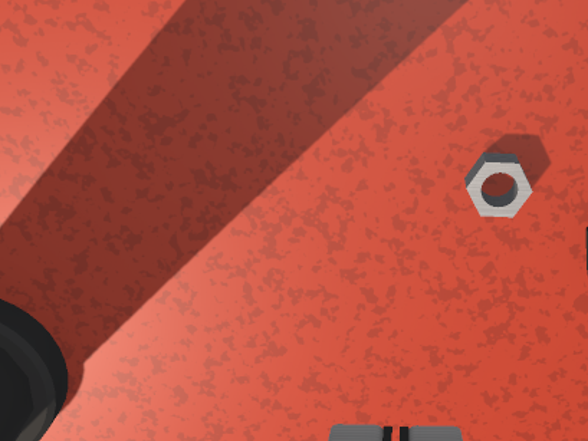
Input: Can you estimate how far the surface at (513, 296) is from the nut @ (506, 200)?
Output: 0.055 m
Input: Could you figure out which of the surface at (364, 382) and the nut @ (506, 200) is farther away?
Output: the surface at (364, 382)
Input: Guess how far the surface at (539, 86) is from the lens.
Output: 0.352 m
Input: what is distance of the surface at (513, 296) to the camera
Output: 0.393 m
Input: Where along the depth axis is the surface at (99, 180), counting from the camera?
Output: 0.396 m
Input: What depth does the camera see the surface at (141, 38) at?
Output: 0.367 m
